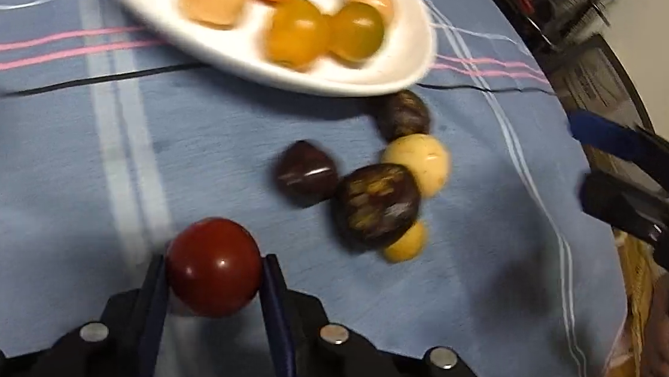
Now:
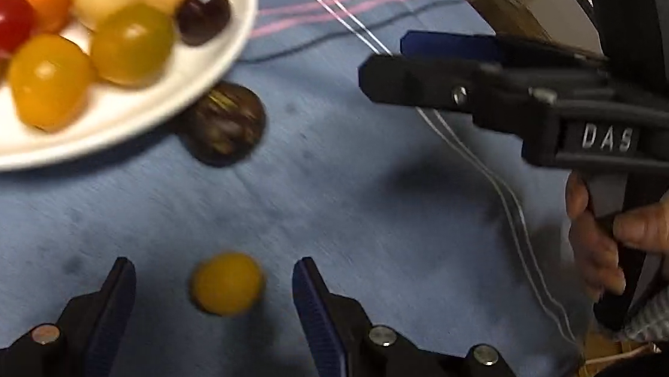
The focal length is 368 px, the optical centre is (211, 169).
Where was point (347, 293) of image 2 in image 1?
[462, 268]
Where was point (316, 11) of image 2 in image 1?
[458, 64]
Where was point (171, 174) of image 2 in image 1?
[361, 140]
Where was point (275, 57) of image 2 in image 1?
[433, 87]
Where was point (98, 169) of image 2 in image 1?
[312, 116]
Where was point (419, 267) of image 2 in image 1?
[504, 271]
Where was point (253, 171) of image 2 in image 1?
hidden
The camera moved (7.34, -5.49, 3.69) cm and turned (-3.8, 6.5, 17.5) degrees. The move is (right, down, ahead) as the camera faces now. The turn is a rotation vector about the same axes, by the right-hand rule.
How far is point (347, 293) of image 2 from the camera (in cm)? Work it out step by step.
In image 1: (462, 268)
Lens distortion: too large to triangulate
Estimated depth ≈ 15.5 cm
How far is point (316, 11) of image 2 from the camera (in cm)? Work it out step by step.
In image 1: (458, 64)
Lens distortion: too large to triangulate
Estimated depth ≈ 23.9 cm
